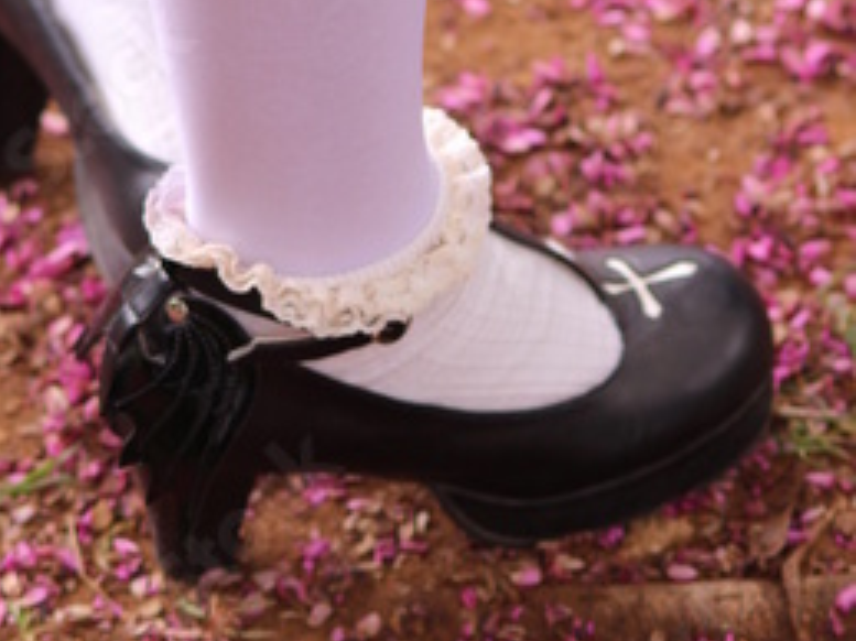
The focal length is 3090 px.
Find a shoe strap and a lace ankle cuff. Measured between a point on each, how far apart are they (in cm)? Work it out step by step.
Shoe strap: pixel (186, 285), depth ~ 99.5 cm
Lace ankle cuff: pixel (351, 285), depth ~ 98.2 cm
Offset across the image ~ 5.3 cm
Depth offset = 99.5 - 98.2 = 1.3 cm
Straight-line distance = sqrt(offset across the image**2 + depth offset**2) = sqrt(5.3**2 + 1.3**2) = 5.5 cm
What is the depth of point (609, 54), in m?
1.33
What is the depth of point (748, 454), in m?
1.11
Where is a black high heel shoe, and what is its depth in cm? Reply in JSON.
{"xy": [470, 460], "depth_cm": 105.6}
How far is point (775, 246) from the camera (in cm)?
121.1
